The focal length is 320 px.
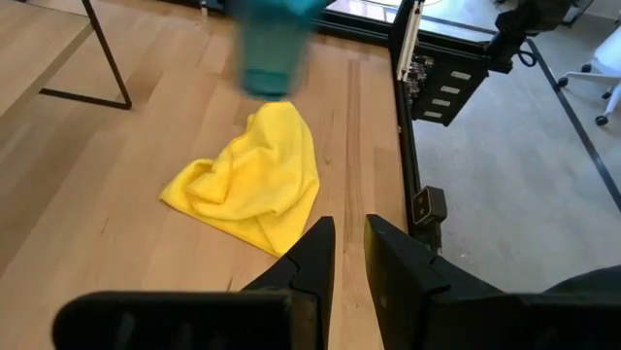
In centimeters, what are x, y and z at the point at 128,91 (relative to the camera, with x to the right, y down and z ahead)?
(-30.2, -14.1, 50.9)

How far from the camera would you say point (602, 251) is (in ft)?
5.383

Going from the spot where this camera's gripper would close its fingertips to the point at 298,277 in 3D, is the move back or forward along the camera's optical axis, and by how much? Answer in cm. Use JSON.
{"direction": "back", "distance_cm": 4.5}

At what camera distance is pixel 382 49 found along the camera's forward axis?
0.720 meters

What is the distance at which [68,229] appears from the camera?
376mm

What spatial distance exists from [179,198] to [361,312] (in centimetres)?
27.5

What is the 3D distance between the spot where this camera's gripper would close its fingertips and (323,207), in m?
0.351

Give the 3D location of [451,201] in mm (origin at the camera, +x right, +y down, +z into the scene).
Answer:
(710, 121, 1609)

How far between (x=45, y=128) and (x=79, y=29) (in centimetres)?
18.0

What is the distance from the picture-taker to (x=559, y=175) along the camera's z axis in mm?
1929

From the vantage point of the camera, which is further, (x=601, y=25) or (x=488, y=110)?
(x=601, y=25)

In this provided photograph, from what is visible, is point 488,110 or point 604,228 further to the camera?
point 488,110

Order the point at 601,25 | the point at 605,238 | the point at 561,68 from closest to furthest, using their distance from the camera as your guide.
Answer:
the point at 605,238
the point at 561,68
the point at 601,25

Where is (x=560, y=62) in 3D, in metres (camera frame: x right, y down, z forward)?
(2.301, -1.074, 2.897)

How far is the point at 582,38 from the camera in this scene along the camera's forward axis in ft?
10.706

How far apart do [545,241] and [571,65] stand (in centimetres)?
224.2

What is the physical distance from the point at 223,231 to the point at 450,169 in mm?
1599

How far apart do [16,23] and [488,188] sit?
6.270ft

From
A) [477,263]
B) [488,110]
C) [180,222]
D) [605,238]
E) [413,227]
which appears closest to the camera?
[180,222]

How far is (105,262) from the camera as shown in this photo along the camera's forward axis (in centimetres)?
36.5

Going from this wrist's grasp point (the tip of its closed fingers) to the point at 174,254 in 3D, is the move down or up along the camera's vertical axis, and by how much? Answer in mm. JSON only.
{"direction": "down", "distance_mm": 74}

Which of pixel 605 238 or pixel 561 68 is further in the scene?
pixel 561 68

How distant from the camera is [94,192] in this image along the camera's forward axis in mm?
408

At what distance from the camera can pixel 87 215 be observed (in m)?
0.390

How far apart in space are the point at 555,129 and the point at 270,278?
9.097ft

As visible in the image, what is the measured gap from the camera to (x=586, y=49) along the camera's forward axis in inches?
123.66

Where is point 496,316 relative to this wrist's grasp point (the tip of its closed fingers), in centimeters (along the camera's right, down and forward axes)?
(1.1, -0.3, -7.3)
